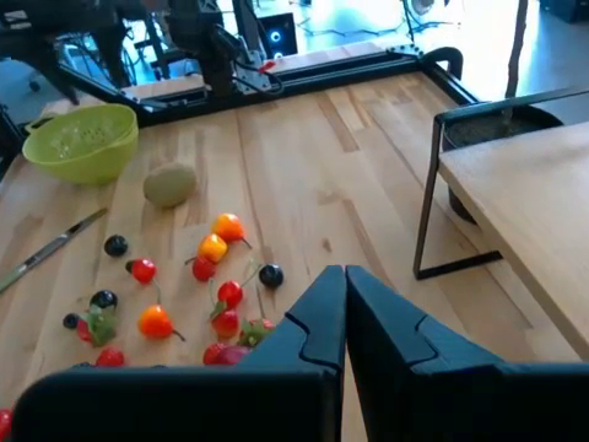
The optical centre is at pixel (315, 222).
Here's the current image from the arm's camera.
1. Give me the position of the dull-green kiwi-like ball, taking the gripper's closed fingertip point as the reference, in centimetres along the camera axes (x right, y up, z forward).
(-18.8, 6.3, 39.0)
